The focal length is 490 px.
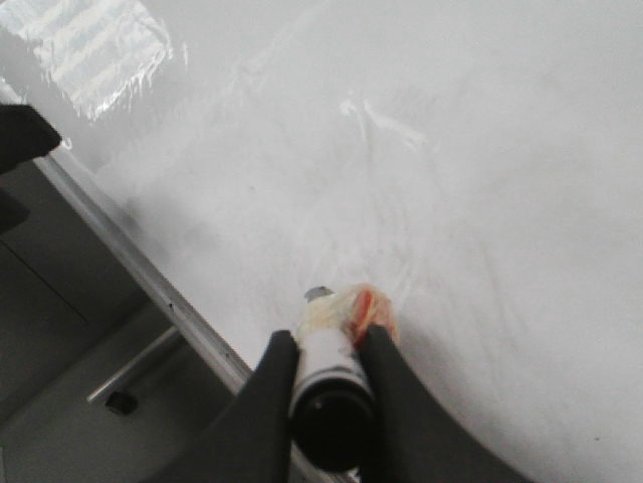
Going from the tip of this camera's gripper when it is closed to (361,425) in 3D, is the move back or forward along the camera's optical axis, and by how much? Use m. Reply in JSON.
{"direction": "back", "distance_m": 0.042}

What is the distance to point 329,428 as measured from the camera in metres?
0.080

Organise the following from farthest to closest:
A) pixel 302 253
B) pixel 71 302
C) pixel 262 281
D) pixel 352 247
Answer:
pixel 71 302
pixel 262 281
pixel 302 253
pixel 352 247

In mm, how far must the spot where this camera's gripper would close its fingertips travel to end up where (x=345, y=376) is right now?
31

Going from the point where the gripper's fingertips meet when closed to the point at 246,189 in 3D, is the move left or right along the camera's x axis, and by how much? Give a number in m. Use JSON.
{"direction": "left", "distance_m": 0.046}

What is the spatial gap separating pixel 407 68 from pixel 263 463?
187mm

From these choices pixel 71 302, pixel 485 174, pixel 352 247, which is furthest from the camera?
pixel 71 302

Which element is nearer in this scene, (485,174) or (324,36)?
(485,174)

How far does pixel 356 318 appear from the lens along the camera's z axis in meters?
0.122

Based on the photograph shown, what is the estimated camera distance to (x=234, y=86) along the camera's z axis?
28.9 cm

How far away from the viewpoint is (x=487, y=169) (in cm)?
19.4

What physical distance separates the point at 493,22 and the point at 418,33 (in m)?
0.033

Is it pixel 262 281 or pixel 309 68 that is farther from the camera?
pixel 262 281

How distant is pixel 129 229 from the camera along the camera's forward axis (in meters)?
0.378

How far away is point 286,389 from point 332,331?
0.082 feet

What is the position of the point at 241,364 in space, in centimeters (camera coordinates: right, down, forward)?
(-5.0, 8.0, 29.5)

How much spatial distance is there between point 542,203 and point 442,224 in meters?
0.040

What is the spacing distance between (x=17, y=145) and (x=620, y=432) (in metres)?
0.247

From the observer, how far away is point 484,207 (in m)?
0.196

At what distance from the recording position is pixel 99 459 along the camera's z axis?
3.851 feet

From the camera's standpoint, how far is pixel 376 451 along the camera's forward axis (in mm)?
70

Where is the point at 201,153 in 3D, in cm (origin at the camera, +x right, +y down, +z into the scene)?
(-7.9, -4.9, 31.2)

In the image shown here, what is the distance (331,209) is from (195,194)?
4.47 inches

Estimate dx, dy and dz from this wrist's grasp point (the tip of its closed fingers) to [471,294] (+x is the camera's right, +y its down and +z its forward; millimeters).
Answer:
(59, -6, 84)

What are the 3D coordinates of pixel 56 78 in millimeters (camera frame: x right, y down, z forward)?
(-244, -138, 451)

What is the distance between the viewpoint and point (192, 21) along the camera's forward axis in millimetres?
312

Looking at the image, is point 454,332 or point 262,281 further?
point 262,281
